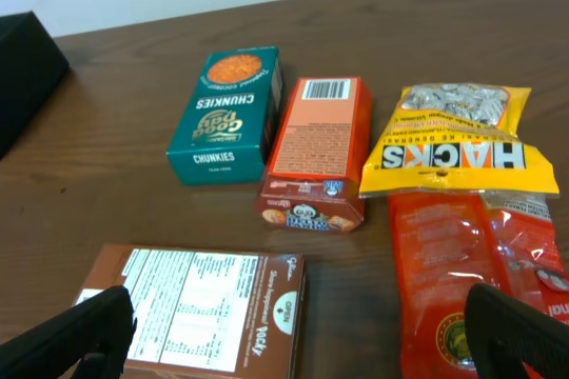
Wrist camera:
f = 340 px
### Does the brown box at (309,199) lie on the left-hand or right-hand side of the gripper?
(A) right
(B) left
A

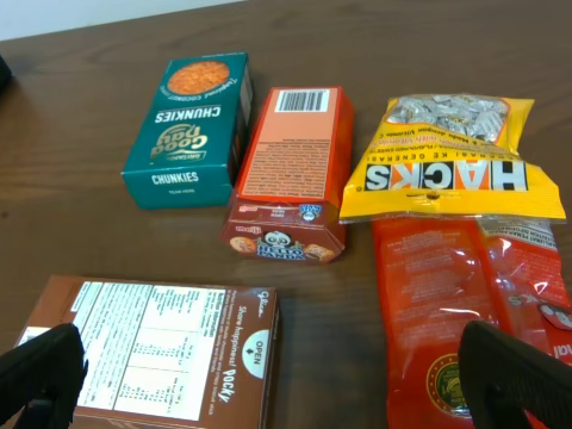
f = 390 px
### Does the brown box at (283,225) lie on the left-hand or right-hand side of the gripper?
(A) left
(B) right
B

